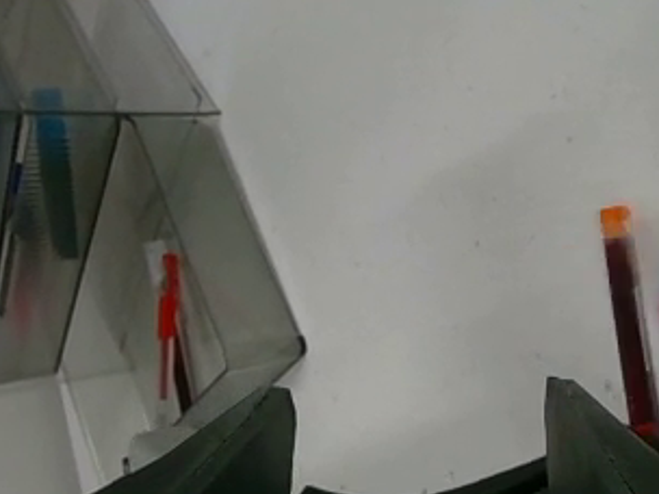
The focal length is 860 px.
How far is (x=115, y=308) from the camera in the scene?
64.0 centimetres

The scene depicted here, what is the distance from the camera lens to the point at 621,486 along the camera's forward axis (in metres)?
0.090

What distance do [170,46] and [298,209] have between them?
0.560 feet

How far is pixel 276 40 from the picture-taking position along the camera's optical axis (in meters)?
0.466

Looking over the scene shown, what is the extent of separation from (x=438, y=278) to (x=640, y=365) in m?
0.111

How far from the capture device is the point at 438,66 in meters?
0.360

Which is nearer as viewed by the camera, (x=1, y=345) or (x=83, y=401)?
(x=1, y=345)

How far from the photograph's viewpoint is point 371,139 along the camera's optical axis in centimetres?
40.4

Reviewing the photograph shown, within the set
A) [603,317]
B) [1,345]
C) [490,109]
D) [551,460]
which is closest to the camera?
[551,460]

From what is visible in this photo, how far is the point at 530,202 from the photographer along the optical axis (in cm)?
32.3

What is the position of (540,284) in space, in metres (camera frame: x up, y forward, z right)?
(-0.014, 0.321, 0.081)

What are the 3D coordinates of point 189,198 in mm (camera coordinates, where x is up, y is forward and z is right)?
(27, 492, -76)

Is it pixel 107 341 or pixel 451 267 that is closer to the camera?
pixel 451 267

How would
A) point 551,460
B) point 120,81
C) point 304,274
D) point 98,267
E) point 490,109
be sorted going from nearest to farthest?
point 551,460 < point 490,109 < point 304,274 < point 120,81 < point 98,267

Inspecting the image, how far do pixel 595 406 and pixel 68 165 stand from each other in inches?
17.18

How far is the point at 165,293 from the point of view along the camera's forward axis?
23.36 inches

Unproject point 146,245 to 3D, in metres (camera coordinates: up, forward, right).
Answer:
(0.000, 0.587, -0.119)

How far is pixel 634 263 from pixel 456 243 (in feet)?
0.300

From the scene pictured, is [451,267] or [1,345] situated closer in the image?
[451,267]

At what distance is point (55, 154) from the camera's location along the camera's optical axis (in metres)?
0.502

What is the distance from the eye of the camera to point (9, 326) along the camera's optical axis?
58.0 centimetres

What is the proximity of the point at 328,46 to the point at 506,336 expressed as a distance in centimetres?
17.4

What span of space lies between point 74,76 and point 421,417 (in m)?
0.282
